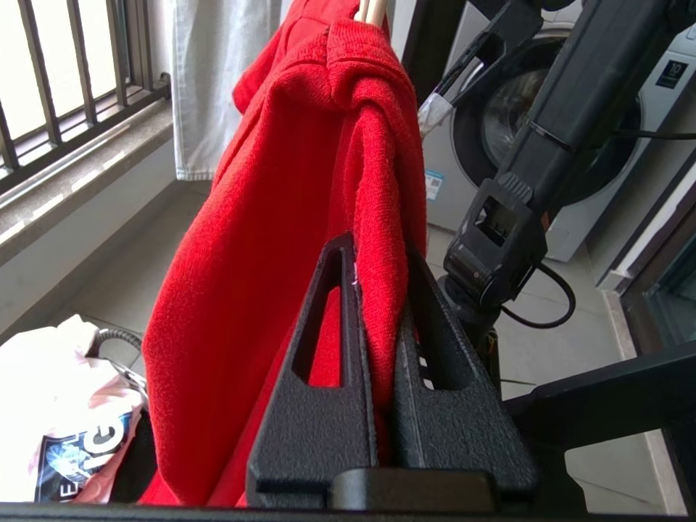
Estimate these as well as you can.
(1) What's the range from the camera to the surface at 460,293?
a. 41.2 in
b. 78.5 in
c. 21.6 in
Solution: c. 21.6 in
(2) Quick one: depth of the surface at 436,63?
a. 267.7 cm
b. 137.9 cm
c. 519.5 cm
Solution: b. 137.9 cm
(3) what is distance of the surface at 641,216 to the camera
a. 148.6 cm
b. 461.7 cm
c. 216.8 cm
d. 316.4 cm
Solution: a. 148.6 cm
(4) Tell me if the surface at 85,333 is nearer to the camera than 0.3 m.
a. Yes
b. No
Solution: b. No
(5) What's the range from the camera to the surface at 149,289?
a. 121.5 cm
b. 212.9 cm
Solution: a. 121.5 cm
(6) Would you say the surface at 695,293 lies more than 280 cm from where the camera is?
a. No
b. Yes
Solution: a. No
